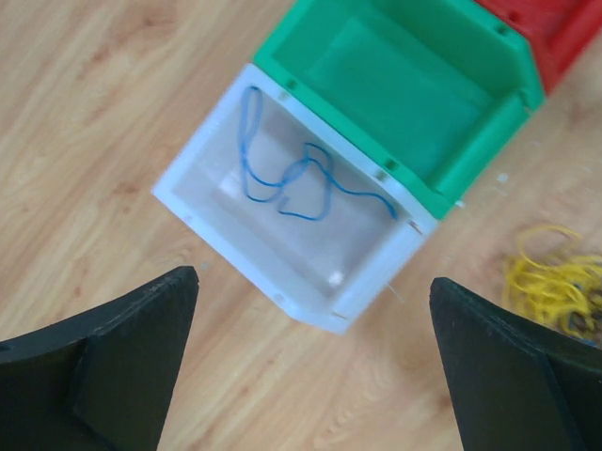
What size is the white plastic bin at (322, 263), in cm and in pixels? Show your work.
True size ≈ 18.5 cm
Opposite edges: (199, 129), (386, 284)
Size in the image = sqrt((386 - 199)^2 + (284 - 129)^2) = 243 px
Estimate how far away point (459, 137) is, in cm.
34.1
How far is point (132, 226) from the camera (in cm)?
38.9
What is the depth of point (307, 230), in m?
0.363
